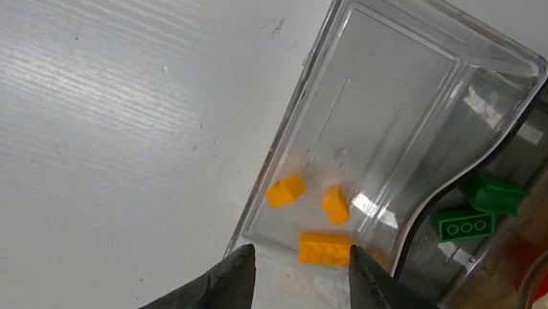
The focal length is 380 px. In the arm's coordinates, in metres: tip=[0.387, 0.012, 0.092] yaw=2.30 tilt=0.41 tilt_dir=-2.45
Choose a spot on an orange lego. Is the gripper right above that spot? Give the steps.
Orange lego: at (285, 190)
Where the gripper would land: (304, 179)
Offset right in the picture ≈ -0.010 m
Offset up in the picture ≈ -0.003 m
Picture right, in the arm's axes = (cos(yaw), sin(yaw)) = (cos(2.30), sin(2.30)) = (-0.666, 0.746)
Picture up, in the arm's axes = (-sin(yaw), cos(yaw)) = (-0.746, -0.666)
Move = offset right * picture right + offset up * picture up = -0.010 * (-0.666, 0.746) + (-0.003) * (-0.746, -0.666) = (0.009, -0.005) m
New position = tip + move = (0.387, 0.012) + (0.009, -0.005) = (0.396, 0.007) m
Length of the move = sqrt(0.009^2 + (-0.005)^2) = 0.010 m
Lined up (within 0.02 m)? 0.010 < 0.02, so yes
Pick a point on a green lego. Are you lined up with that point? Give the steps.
Green lego: at (465, 223)
Where the gripper would land: (304, 179)
Offset right in the picture ≈ 0.093 m
Offset up in the picture ≈ -0.024 m
Picture right, in the arm's axes = (cos(yaw), sin(yaw)) = (cos(2.30), sin(2.30)) = (-0.666, 0.746)
Picture up, in the arm's axes = (-sin(yaw), cos(yaw)) = (-0.746, -0.666)
Move = offset right * picture right + offset up * picture up = 0.093 * (-0.666, 0.746) + (-0.024) * (-0.746, -0.666) = (-0.044, 0.085) m
New position = tip + move = (0.387, 0.012) + (-0.044, 0.085) = (0.343, 0.097) m
Length of the move = sqrt((-0.044)^2 + 0.085^2) = 0.096 m
Lined up (within 0.02 m)? 0.096 >= 0.02, so no
